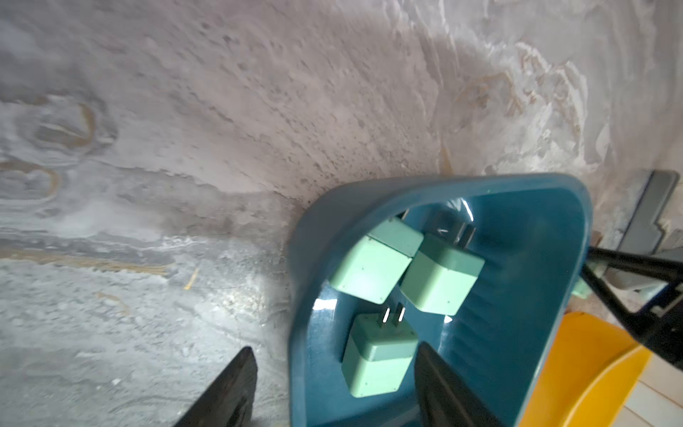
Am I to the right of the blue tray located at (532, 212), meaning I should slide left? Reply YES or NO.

NO

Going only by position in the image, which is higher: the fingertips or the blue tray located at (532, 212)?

The blue tray located at (532, 212)

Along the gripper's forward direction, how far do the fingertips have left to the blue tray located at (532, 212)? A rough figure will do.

Approx. 6 cm

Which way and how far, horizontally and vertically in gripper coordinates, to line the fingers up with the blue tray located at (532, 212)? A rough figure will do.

11 cm to the right / 3 cm up

